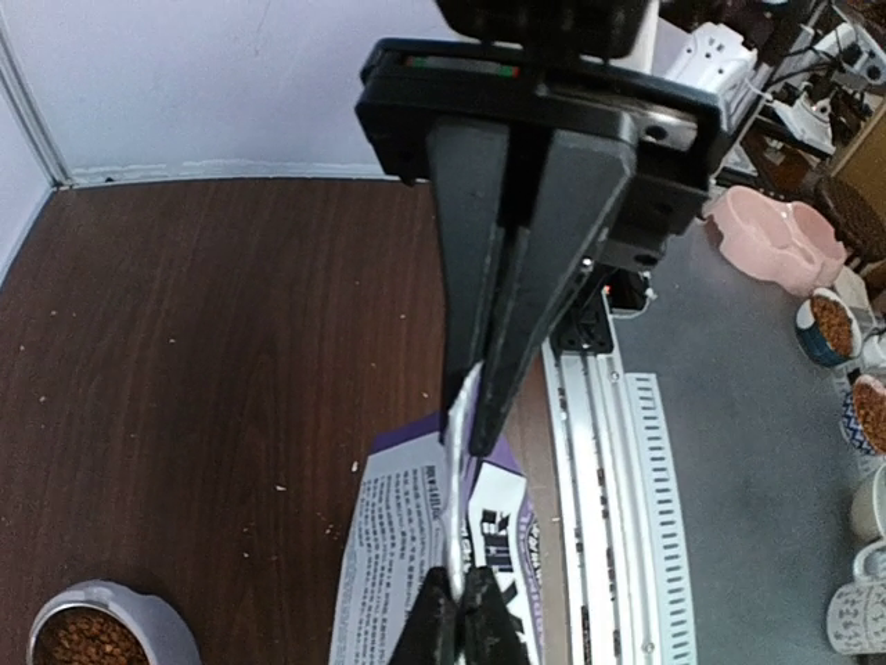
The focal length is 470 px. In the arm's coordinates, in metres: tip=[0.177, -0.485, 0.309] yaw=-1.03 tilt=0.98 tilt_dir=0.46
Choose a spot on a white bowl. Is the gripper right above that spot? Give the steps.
White bowl: at (161, 631)
Spot straight below the gripper: (413, 599)
Error right in the picture ~ -0.200 m
Error up in the picture ~ -0.055 m
Picture right, in the arm's axes = (cos(yaw), sin(yaw)) = (cos(-1.03), sin(-1.03)) = (0.515, -0.857)
Picture up, in the arm's axes = (-sin(yaw), cos(yaw)) = (0.857, 0.515)
Move = error right * picture right + error up * picture up = -0.200 * (0.515, -0.857) + (-0.055) * (0.857, 0.515) = (-0.150, 0.143) m
New position = tip + move = (0.177, -0.485) + (-0.150, 0.143) = (0.027, -0.342) m
Length of the move = sqrt((-0.150)**2 + 0.143**2) = 0.207 m
Lined up (within 0.02 m)? 0.207 >= 0.02, so no
